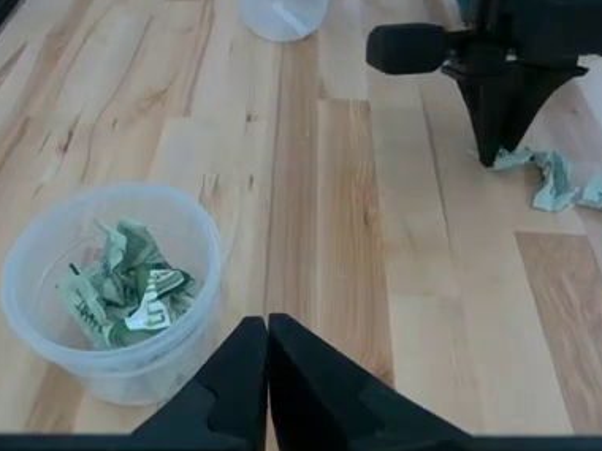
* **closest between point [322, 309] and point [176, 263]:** point [176, 263]
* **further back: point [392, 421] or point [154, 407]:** point [154, 407]
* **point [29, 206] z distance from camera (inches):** 14
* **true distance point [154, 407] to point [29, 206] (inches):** 8
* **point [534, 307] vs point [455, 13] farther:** point [455, 13]
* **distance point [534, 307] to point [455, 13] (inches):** 14
